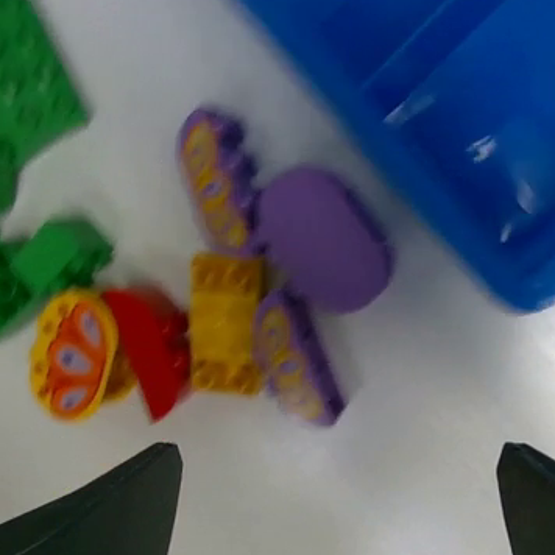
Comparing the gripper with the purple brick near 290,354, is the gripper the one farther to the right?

yes

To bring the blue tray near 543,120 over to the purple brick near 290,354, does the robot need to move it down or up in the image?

down

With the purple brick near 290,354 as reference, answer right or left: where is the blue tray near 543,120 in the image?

right

